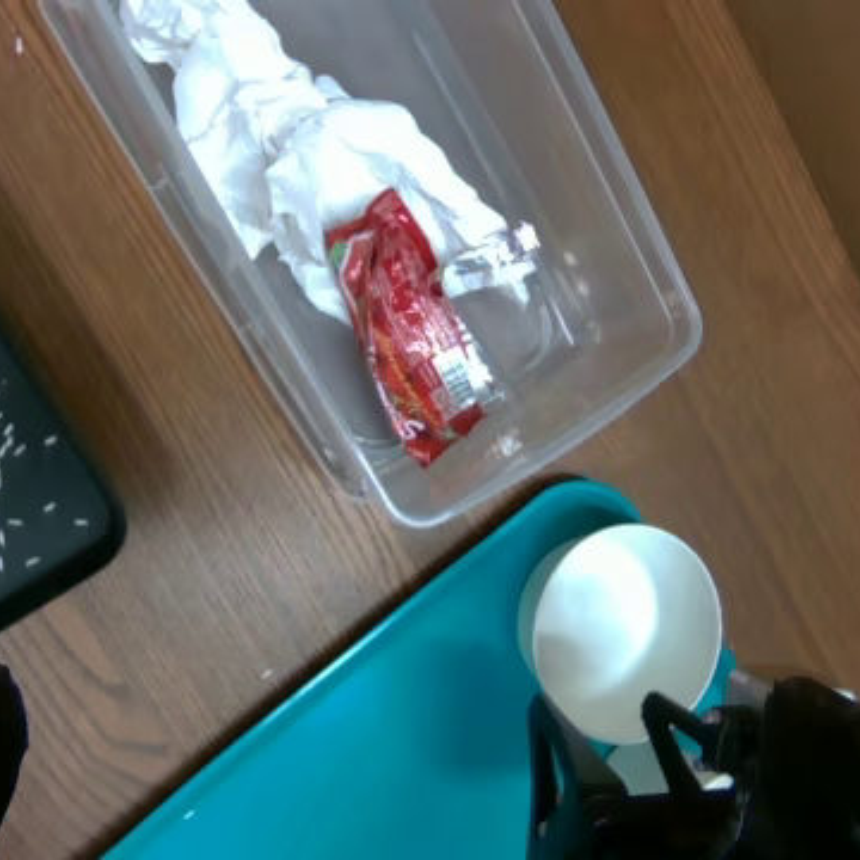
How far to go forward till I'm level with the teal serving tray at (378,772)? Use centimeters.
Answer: 23.4 cm
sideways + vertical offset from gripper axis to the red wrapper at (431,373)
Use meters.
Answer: right by 0.020 m, down by 0.082 m
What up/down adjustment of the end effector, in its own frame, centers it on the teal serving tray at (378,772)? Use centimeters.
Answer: down by 28.9 cm
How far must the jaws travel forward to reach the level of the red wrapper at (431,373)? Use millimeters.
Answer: 314 mm
